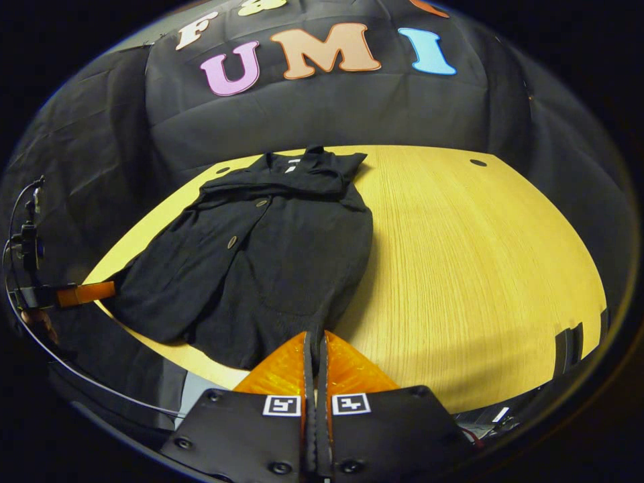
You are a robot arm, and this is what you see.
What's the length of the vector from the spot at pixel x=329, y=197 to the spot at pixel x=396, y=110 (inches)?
roughly 24 inches
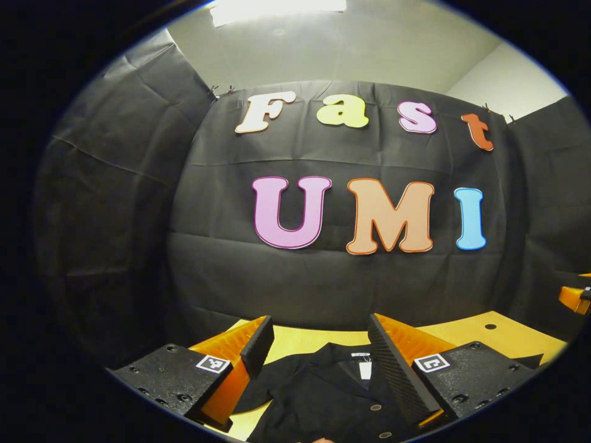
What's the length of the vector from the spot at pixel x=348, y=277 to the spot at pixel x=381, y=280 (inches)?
roughly 5 inches
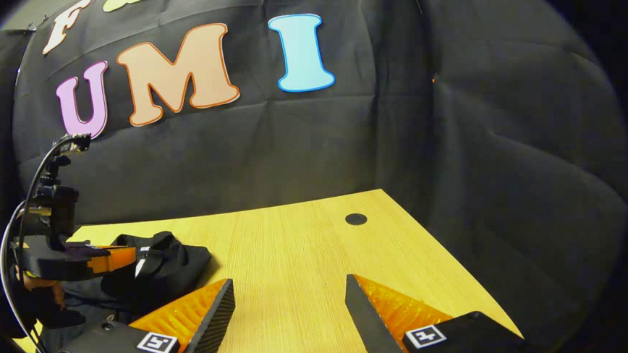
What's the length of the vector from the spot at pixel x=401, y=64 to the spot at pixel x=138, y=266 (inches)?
roughly 41 inches
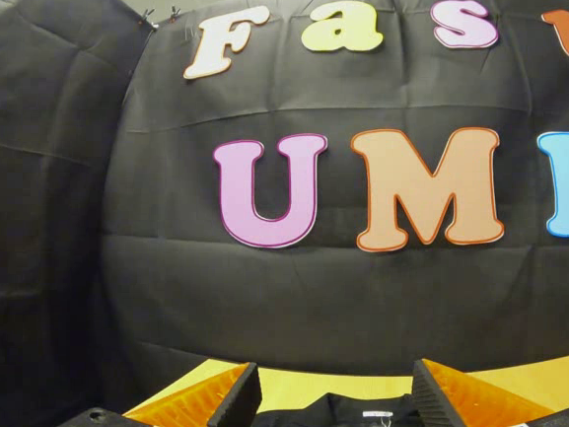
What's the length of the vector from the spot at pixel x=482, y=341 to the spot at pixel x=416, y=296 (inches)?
roughly 8 inches
